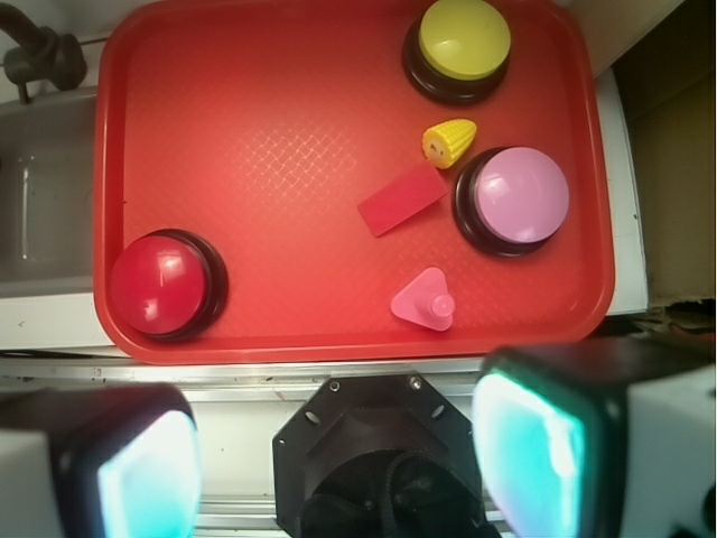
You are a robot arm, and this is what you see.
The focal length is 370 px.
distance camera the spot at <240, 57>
About 31.0 cm.
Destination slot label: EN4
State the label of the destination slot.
The destination slot is labelled EN4.
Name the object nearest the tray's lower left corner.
A round push button
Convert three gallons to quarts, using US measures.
12 quarts
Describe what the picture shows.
A tray holding three round push buttons, a toy corn cob, a flat rectangular block and a small triangular piece with a knob sits beside a sink, with gripper parts along the bottom of the view.
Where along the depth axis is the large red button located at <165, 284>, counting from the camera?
26.2 cm from the camera.
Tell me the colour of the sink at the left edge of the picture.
The sink is grey.
